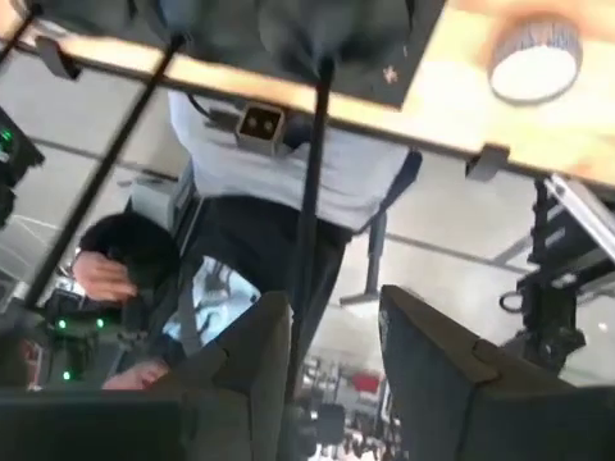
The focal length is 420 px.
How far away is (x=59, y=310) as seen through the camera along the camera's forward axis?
697mm

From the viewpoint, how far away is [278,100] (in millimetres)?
445

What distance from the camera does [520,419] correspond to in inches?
1.98

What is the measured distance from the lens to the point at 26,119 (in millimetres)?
2299

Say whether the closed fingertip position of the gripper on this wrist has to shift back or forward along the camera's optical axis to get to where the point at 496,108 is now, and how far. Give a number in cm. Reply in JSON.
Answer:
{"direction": "forward", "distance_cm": 27.3}

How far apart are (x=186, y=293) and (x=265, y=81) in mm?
780

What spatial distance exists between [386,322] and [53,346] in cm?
76.0

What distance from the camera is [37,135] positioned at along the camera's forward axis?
7.889ft

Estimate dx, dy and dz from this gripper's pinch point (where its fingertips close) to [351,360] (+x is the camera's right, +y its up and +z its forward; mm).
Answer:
(399, -1183, 3739)

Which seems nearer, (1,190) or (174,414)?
(174,414)

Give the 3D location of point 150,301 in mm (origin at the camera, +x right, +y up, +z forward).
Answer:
(-305, -138, 799)

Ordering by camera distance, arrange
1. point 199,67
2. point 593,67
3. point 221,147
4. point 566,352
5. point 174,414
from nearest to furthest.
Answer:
point 174,414 → point 593,67 → point 199,67 → point 566,352 → point 221,147

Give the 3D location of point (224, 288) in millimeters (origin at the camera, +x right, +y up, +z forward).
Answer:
(-211, -148, 1053)

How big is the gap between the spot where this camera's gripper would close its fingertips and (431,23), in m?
0.287

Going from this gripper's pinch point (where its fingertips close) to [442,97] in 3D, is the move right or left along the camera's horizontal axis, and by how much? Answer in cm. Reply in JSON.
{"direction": "right", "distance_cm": 11.7}

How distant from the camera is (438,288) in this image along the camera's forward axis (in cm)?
314.9

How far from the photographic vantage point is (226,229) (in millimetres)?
1023

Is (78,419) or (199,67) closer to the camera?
(78,419)

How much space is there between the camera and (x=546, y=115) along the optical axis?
37.6 cm

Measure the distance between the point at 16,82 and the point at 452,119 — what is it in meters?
2.356

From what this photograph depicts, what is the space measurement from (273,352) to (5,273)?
5.387m

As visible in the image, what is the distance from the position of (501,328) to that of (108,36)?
3.815 m

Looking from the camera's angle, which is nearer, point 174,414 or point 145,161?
point 174,414

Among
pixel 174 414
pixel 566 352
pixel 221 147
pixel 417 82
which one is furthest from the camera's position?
pixel 221 147

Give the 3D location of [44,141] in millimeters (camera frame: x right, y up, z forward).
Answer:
(-1584, 536, 2443)

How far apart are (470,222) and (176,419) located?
7.751 ft

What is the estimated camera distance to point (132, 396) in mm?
35
